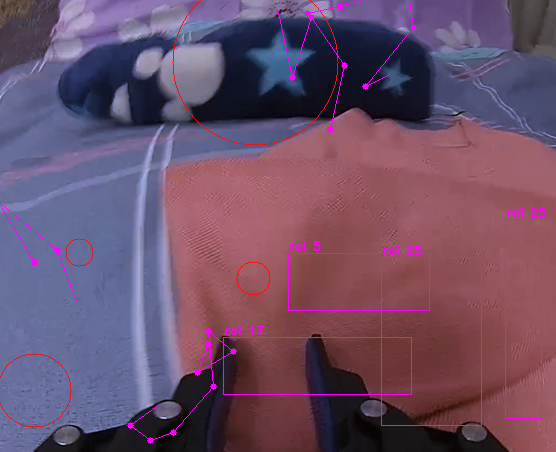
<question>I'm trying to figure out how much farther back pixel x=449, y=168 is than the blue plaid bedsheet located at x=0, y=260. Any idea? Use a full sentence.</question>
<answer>Subtracting the depth of the blue plaid bedsheet located at x=0, y=260 from that of pixel x=449, y=168 gives 2.3 inches.</answer>
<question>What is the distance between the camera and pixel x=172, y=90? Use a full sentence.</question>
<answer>Relative to the camera, pixel x=172, y=90 sits at a depth of 10.8 inches.</answer>
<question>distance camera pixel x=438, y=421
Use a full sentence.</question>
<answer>The z-distance from the camera to pixel x=438, y=421 is 3.9 inches.</answer>
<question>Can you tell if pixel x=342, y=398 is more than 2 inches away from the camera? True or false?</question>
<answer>True.</answer>
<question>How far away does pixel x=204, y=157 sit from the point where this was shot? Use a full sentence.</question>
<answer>Pixel x=204, y=157 appears at a camera distance of 8.6 inches.</answer>
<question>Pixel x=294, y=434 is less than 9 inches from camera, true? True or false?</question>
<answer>True.</answer>
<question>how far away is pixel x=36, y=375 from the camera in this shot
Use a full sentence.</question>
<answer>Pixel x=36, y=375 has a depth from the camera of 4.3 inches.</answer>
